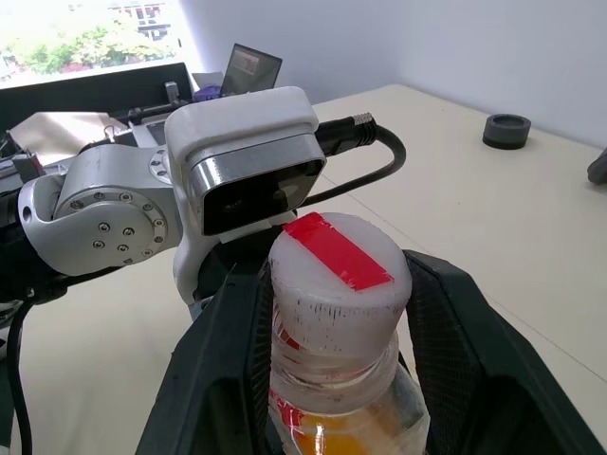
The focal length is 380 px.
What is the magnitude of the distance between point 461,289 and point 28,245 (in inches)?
8.42

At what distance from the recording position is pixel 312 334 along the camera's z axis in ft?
0.297

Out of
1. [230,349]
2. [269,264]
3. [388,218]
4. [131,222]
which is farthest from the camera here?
[388,218]

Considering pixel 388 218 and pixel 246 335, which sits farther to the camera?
pixel 388 218

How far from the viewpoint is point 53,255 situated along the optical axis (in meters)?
0.199

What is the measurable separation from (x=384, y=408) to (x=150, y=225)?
15.7 centimetres

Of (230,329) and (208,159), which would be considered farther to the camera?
(208,159)

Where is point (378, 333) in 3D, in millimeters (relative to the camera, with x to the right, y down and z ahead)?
(19, 26, 89)

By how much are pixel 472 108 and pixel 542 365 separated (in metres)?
0.767

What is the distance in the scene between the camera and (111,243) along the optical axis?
206 mm

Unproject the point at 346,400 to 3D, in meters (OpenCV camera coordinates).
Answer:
(0.013, 0.047, 0.100)

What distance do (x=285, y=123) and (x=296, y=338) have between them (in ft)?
0.212

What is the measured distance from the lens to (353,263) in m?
0.085

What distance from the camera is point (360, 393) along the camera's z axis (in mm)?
101

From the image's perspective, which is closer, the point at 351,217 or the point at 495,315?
the point at 495,315

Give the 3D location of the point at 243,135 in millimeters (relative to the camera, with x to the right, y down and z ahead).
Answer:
(-17, -28, 114)

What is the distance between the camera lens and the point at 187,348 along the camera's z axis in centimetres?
6.4

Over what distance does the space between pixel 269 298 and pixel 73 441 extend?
0.265 meters

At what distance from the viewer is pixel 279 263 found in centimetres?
8.7

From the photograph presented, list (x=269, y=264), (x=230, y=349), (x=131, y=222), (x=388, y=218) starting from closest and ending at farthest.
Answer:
1. (x=230, y=349)
2. (x=269, y=264)
3. (x=131, y=222)
4. (x=388, y=218)

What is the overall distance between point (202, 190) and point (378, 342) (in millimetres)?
66

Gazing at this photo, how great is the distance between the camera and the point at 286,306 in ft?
0.291

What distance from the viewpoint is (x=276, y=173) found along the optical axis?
11.7 cm
